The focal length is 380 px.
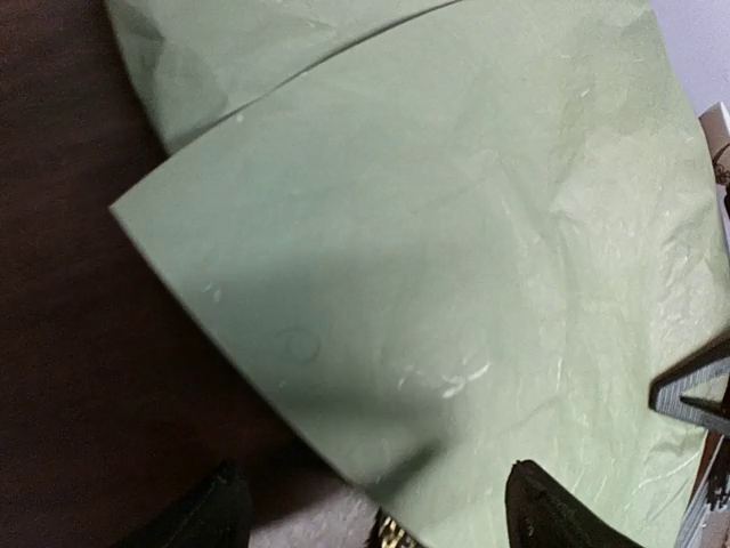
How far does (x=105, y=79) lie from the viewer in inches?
3.73

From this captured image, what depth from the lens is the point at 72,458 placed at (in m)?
0.080

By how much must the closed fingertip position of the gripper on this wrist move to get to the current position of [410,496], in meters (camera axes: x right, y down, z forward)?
(0.011, 0.020, 0.026)

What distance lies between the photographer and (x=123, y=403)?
9.0 cm

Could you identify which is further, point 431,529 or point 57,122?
point 431,529

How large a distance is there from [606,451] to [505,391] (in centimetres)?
7.6

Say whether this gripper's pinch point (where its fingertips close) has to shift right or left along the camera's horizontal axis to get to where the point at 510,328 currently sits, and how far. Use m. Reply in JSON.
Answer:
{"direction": "right", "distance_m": 0.048}

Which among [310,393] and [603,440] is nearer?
[310,393]

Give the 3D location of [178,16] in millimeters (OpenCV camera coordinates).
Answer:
(-71, -98, 103)

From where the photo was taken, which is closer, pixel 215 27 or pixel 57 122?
pixel 57 122

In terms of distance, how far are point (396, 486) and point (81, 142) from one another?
153 mm

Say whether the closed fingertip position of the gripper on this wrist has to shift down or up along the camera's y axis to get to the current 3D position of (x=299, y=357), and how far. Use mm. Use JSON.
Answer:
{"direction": "up", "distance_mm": 32}

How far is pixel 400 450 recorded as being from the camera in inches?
4.68

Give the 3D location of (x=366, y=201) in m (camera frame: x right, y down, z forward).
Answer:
(-0.002, -0.027, 0.120)

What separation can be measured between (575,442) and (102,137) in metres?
0.212

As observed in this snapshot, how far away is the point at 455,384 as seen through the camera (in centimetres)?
12.4

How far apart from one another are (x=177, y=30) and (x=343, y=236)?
0.098 metres

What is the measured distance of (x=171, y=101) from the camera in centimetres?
10.3

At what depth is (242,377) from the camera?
0.352ft

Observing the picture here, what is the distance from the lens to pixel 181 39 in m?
0.104

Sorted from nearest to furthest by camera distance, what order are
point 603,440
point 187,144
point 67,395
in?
1. point 67,395
2. point 187,144
3. point 603,440

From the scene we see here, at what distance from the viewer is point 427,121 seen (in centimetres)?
12.8

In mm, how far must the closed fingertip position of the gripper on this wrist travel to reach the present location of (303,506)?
34

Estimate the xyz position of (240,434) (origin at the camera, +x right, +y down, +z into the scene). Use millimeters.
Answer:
(-40, 44, 104)

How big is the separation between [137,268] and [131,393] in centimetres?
3.6

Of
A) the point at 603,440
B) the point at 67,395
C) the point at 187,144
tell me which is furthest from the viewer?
the point at 603,440

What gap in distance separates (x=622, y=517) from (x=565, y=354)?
114 mm
